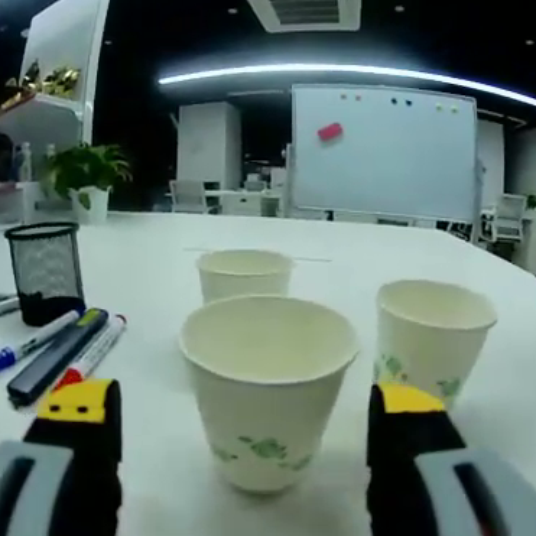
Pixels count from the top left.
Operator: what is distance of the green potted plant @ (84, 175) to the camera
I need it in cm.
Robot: 93.3 cm.
